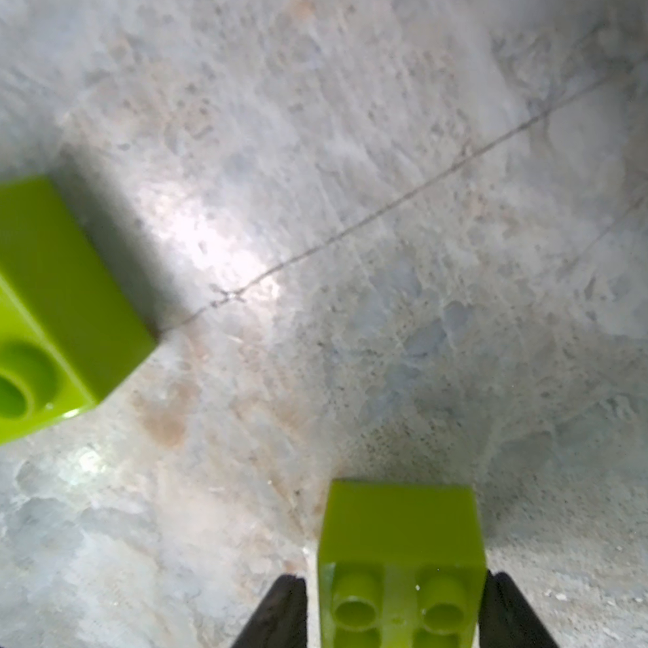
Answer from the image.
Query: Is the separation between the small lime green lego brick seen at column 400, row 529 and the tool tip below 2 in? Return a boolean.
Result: true
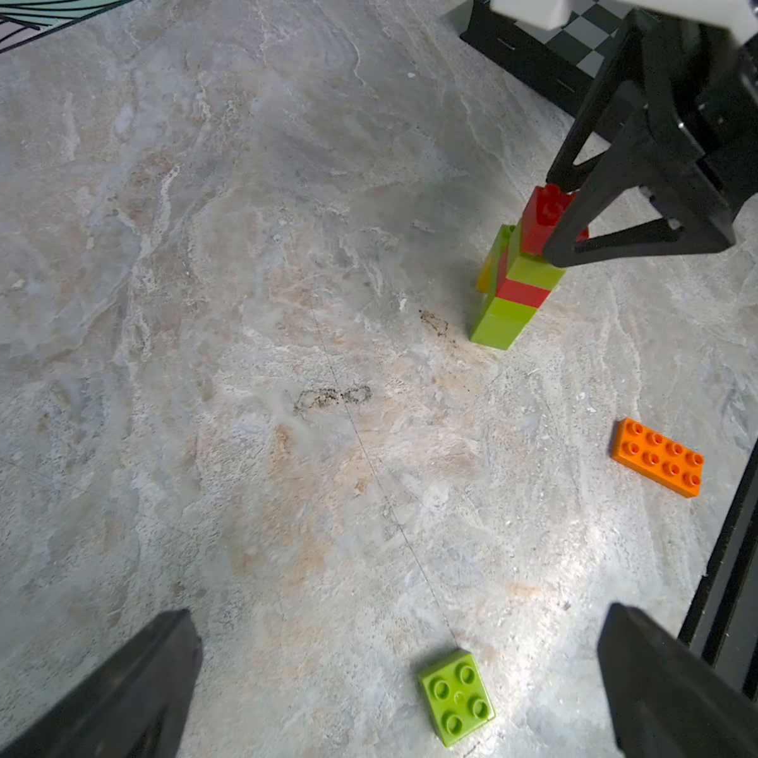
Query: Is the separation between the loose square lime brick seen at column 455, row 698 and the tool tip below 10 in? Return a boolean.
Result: true
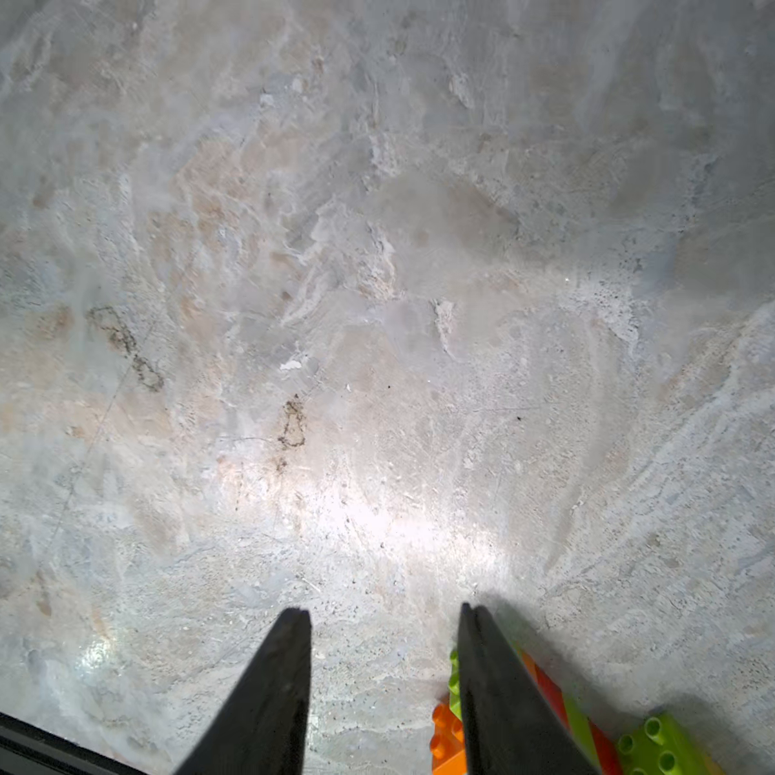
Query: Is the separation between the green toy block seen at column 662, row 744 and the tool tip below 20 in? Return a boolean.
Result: true
